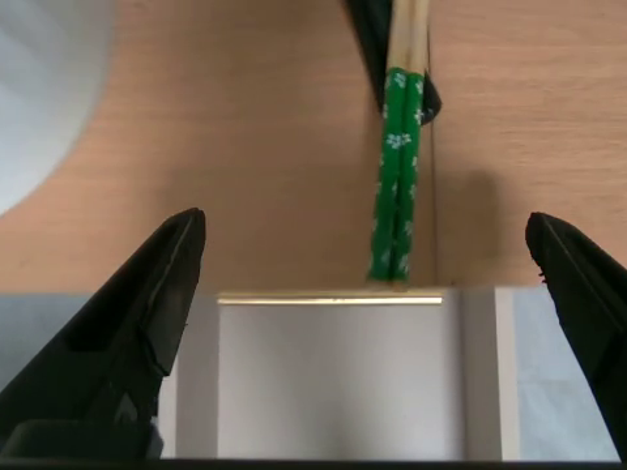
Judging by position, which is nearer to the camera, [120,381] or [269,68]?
[120,381]

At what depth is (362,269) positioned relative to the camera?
0.524 feet

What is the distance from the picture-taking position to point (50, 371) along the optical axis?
0.072 m

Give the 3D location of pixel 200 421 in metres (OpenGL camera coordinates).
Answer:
(-0.129, -0.214, -0.497)

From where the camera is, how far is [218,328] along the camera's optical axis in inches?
21.90

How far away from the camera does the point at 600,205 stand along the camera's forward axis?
15.2 cm

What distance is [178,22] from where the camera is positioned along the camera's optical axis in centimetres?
17.8

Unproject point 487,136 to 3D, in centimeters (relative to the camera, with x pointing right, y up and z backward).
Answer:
(6.6, 3.7, -15.8)

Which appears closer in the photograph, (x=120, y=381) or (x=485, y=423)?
(x=120, y=381)

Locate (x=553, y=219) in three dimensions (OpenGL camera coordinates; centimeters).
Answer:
(6.5, 0.4, -11.1)

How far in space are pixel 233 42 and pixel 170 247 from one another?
0.356 feet

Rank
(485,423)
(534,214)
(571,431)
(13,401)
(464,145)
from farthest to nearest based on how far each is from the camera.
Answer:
(571,431)
(485,423)
(464,145)
(534,214)
(13,401)

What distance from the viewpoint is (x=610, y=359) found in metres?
0.083

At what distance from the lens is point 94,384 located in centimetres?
6.9

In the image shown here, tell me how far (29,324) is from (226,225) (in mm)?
1043

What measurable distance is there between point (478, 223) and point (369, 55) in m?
0.077

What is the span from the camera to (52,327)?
38.67 inches

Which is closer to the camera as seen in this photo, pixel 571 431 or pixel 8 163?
pixel 8 163

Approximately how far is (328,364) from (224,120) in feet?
1.445

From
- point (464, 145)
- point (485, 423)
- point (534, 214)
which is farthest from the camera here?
point (485, 423)

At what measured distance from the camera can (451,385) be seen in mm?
532

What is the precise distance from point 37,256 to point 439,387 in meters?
0.488

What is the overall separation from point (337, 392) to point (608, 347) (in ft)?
1.643
